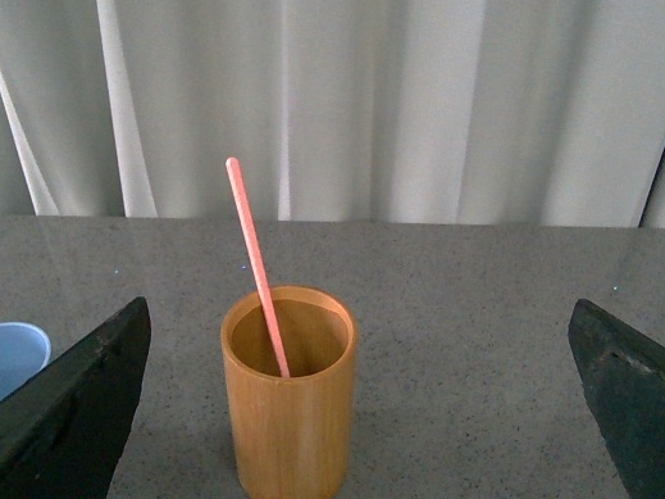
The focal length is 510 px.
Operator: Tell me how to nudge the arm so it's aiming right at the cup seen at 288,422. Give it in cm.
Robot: Left by 1.9 cm and down by 18.7 cm
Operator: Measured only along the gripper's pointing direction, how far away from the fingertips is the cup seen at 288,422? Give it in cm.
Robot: 11.1 cm
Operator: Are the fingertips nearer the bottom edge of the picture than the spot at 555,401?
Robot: No
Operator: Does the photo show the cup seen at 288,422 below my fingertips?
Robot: Yes
